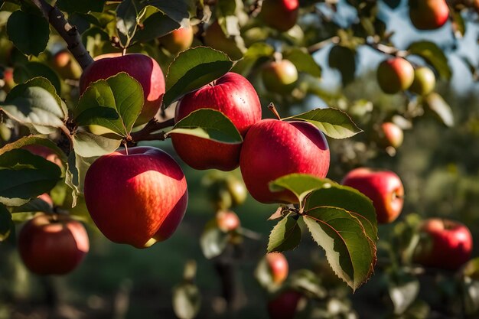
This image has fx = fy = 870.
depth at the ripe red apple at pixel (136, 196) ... 665 millimeters
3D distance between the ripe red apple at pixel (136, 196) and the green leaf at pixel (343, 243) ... 160 millimeters
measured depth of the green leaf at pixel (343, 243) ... 628 millimeters
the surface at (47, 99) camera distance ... 623 millimeters
